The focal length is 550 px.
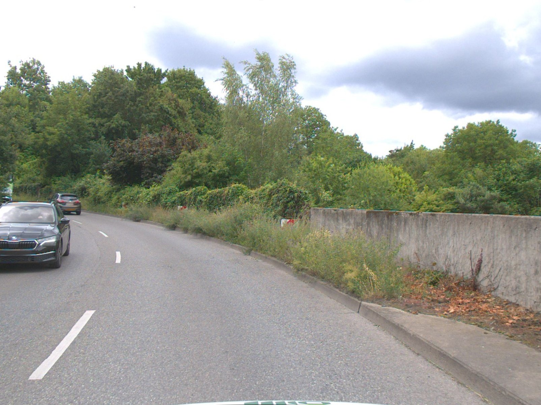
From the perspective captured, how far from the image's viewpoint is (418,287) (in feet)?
26.0

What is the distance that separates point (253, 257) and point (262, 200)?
170 inches

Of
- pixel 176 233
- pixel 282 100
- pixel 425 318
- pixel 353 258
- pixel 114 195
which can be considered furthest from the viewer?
pixel 114 195

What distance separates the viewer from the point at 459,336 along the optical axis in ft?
18.6

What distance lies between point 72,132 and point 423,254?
47144 mm

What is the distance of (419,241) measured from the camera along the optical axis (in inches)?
386

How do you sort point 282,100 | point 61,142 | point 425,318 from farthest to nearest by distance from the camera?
point 61,142, point 282,100, point 425,318

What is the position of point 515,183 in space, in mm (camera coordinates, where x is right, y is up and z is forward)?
(17440, 1289, 39240)

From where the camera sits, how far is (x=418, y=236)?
990 centimetres

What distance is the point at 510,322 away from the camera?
20.1ft

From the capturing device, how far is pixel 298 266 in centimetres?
1125

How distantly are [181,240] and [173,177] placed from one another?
15.5 meters

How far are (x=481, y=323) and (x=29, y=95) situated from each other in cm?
8140

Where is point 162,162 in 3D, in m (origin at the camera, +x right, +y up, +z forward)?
(-7.71, 2.76, 38.82)

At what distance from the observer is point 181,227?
24812 mm

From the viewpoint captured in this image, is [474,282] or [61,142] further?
[61,142]

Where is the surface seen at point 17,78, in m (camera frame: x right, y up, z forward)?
(-36.27, 16.95, 77.30)

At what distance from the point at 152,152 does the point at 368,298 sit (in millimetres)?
33294

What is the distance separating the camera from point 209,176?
3435 cm

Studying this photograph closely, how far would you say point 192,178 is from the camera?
33.4 metres

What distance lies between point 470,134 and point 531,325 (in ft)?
248

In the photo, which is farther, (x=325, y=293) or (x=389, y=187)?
(x=389, y=187)

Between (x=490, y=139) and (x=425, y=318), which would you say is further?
(x=490, y=139)
